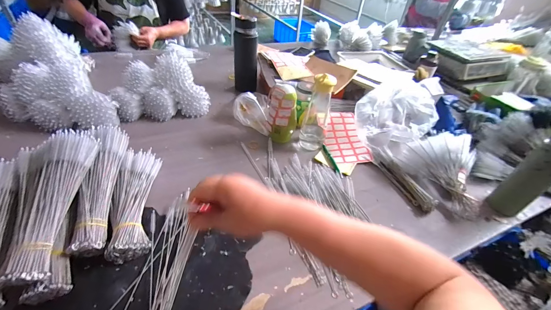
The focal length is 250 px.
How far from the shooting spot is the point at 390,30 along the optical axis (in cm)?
139.5

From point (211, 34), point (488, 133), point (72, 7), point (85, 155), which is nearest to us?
point (85, 155)

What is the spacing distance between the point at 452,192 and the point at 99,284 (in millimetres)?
726

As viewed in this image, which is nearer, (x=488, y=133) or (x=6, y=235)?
(x=6, y=235)

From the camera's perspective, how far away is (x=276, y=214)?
0.275 m

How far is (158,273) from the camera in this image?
414 mm

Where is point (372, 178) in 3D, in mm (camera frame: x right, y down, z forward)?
(241, 59, 626)

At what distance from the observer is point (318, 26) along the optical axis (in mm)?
1357

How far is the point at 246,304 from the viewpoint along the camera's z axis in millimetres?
397

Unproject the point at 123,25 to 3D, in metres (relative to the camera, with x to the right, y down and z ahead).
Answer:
(-0.690, -0.584, 1.139)

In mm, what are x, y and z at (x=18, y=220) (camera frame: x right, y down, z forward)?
(-388, 98, 380)

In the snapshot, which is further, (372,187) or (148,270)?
(372,187)

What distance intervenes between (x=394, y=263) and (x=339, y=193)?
0.295m

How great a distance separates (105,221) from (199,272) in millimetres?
188

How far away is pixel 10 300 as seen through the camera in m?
0.365

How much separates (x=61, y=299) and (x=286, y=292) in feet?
1.127

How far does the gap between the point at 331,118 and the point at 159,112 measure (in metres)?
0.504

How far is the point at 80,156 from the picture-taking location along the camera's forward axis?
0.438 meters

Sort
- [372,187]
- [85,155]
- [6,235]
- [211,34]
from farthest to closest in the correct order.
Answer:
[211,34], [372,187], [85,155], [6,235]

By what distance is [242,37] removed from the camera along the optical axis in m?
0.809

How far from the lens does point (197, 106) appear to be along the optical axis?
0.750m

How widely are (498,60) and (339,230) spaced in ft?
4.246

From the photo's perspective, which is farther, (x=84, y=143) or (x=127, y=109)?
(x=127, y=109)
